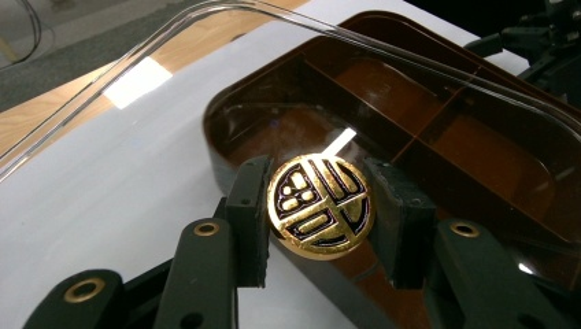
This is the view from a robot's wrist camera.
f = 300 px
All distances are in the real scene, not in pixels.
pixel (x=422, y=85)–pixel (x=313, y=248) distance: 31 cm
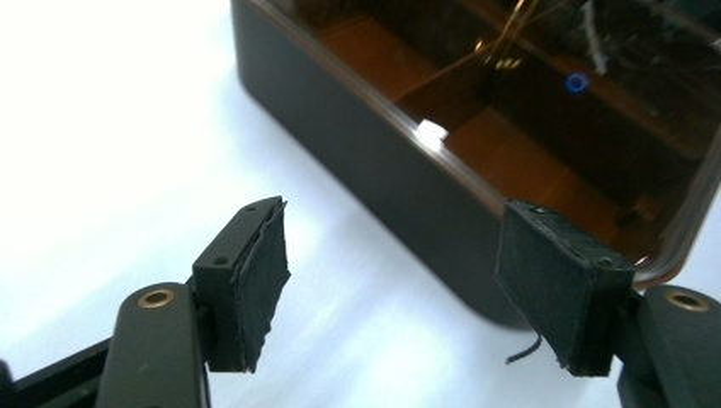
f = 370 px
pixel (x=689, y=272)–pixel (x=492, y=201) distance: 17 cm
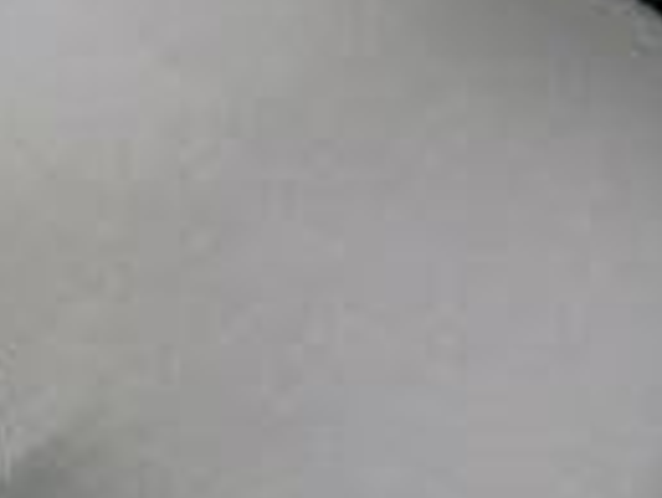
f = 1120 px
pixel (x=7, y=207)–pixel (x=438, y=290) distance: 5 cm
